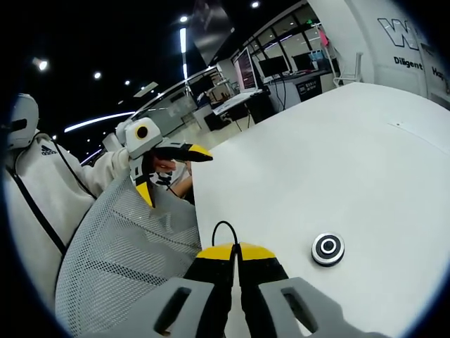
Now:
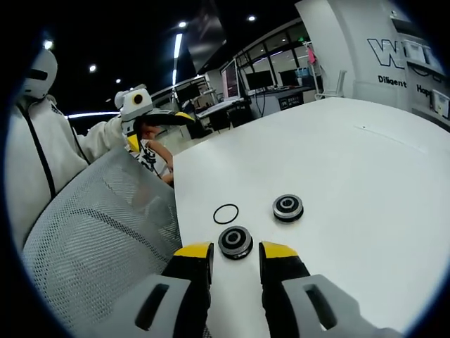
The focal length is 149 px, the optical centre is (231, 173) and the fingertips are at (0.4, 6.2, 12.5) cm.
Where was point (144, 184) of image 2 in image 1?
[160, 208]
